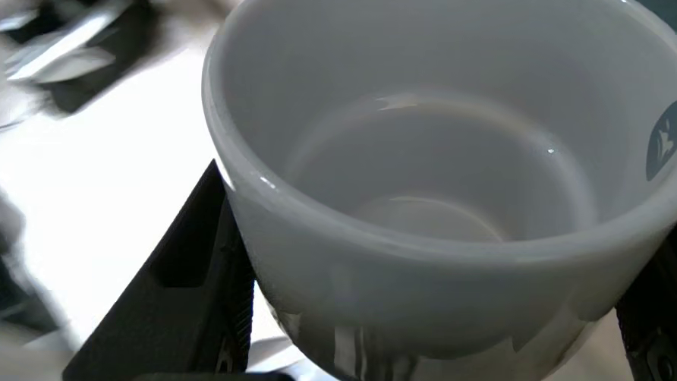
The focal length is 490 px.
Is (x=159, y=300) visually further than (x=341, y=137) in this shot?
No

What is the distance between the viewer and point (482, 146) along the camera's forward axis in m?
0.13

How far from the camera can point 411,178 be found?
13.6cm

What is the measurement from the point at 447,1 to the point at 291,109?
4.6 cm

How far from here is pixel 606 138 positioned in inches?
4.04

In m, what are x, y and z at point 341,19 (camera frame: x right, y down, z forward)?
(0.001, -0.040, 0.114)

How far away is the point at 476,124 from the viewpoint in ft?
0.42

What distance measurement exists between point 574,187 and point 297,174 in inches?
2.64

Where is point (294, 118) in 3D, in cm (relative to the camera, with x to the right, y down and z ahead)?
(-1.0, -1.7, 11.9)

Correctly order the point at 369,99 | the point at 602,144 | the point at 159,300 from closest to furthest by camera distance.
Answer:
the point at 159,300 < the point at 602,144 < the point at 369,99

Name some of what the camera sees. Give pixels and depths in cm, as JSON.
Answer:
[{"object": "cup", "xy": [459, 177], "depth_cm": 13.4}]

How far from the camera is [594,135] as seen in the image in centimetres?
10.6

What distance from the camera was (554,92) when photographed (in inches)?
4.47

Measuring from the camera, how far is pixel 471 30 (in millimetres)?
118

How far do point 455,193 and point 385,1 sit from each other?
5.4 cm

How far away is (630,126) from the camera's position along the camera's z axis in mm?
94

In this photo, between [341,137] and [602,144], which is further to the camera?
[341,137]
